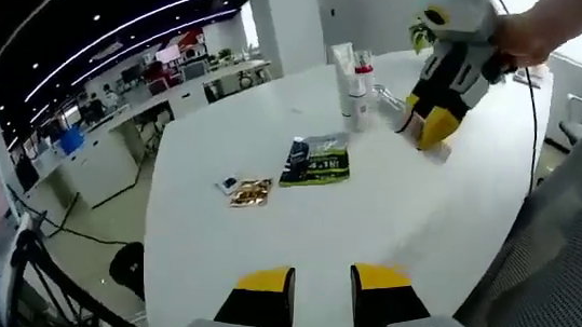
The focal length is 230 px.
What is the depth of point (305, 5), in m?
2.433
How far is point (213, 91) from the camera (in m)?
4.250
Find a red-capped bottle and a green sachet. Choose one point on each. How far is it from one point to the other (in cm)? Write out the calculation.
Red-capped bottle: at (362, 93), depth ≈ 43.3 cm
Green sachet: at (317, 160), depth ≈ 40.2 cm
Difference in the image plane ≈ 16.0 cm
Depth difference = 43.3 - 40.2 = 3.1 cm
Total distance = √(difference in the image plane² + depth difference²) = √(16.0² + 3.1²) = 16.3 cm
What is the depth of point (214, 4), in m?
4.460
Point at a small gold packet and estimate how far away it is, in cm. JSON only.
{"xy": [251, 192], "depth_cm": 35.9}
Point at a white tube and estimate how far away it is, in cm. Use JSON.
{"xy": [343, 76], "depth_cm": 43.0}
